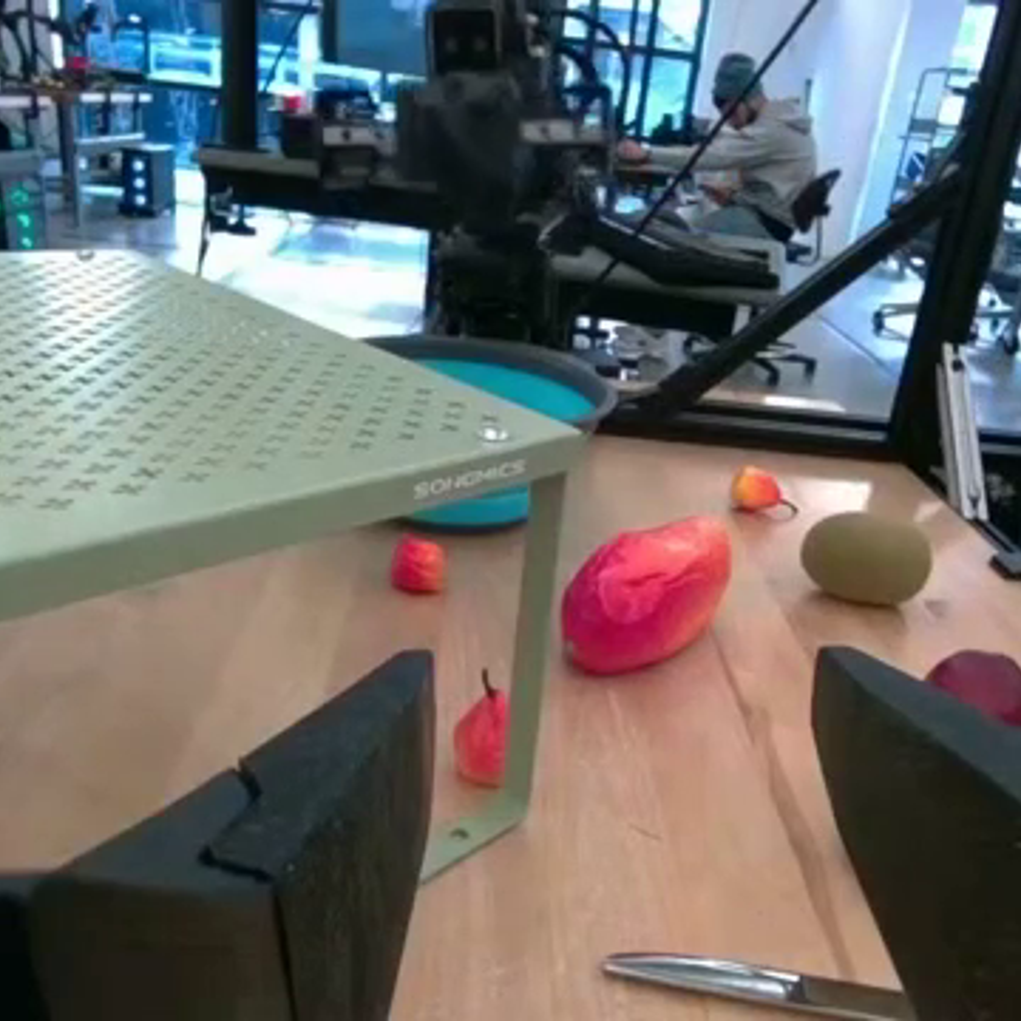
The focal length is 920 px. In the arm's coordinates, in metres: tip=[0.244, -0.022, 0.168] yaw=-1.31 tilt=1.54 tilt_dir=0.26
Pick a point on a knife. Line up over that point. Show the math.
Knife: pixel (727, 977)
Spot straight below the gripper: below the picture
Offset right in the picture ~ 0.068 m
Offset up in the picture ~ 0.114 m
Picture right, in the arm's axes = (cos(yaw), sin(yaw)) = (cos(-1.31), sin(-1.31)) = (0.258, -0.966)
Picture up, in the arm's axes = (-sin(yaw), cos(yaw)) = (0.966, 0.258)
Move = offset right * picture right + offset up * picture up = 0.068 * (0.258, -0.966) + 0.114 * (0.966, 0.258) = (0.128, -0.036) m
Goal = tip + move = (0.244, -0.022) + (0.128, -0.036) = (0.372, -0.058) m
Length of the move = sqrt(0.128**2 + (-0.036)**2) = 0.133 m
Already lined up (within 0.02 m)? 0.133 >= 0.02, so no
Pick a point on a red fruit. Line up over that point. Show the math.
Red fruit: pixel (645, 594)
Spot straight below the gripper: below the picture
Offset right in the picture ~ 0.052 m
Offset up in the picture ~ 0.285 m
Picture right, in the arm's axes = (cos(yaw), sin(yaw)) = (cos(-1.31), sin(-1.31)) = (0.258, -0.966)
Picture up, in the arm's axes = (-sin(yaw), cos(yaw)) = (0.966, 0.258)
Move = offset right * picture right + offset up * picture up = 0.052 * (0.258, -0.966) + 0.285 * (0.966, 0.258) = (0.289, 0.023) m
Goal = tip + move = (0.244, -0.022) + (0.289, 0.023) = (0.533, 0.001) m
Length of the move = sqrt(0.289**2 + 0.023**2) = 0.290 m
Already lined up (within 0.02 m)? 0.290 >= 0.02, so no
